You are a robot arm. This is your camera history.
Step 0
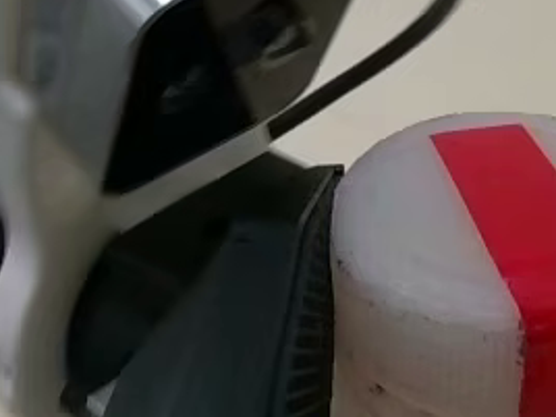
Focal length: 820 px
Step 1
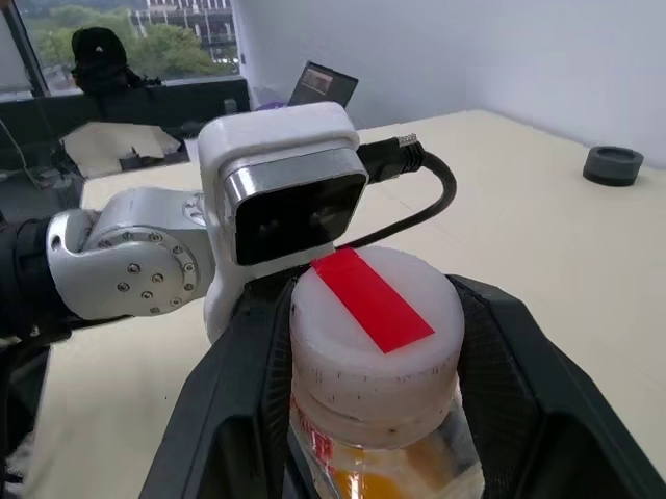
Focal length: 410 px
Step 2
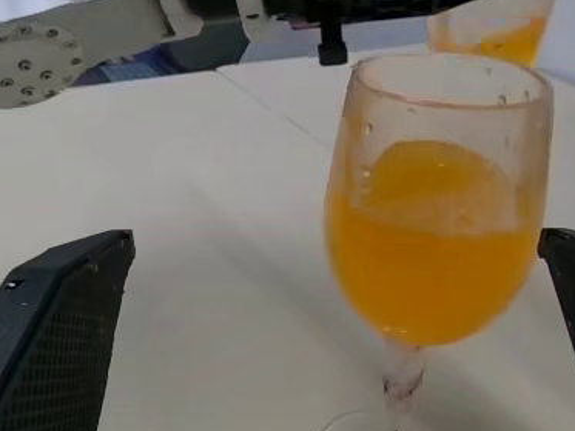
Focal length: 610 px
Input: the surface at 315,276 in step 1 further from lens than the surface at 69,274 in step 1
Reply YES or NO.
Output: NO
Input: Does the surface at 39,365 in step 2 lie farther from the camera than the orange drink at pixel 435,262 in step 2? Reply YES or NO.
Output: NO
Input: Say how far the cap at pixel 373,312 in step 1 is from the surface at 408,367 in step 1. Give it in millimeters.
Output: 13 mm
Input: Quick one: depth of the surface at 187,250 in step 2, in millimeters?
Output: 399 mm
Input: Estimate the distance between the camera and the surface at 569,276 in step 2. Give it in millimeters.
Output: 97 mm
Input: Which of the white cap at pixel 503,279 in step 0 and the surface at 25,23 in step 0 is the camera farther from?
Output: the surface at 25,23 in step 0
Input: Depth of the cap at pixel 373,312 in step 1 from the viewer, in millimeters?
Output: 84 mm
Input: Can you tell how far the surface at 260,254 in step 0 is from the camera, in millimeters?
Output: 77 mm
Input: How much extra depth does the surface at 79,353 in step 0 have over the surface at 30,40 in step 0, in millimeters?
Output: 42 mm
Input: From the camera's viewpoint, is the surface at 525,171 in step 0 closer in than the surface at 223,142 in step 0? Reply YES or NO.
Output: YES
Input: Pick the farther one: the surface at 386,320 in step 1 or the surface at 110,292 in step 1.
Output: the surface at 110,292 in step 1
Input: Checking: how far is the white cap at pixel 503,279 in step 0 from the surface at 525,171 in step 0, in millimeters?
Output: 19 mm
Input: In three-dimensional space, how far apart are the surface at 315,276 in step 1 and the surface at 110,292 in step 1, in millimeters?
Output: 133 mm
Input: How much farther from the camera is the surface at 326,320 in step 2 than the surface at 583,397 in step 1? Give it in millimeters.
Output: 285 mm
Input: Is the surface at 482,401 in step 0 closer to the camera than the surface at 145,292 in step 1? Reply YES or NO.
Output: YES
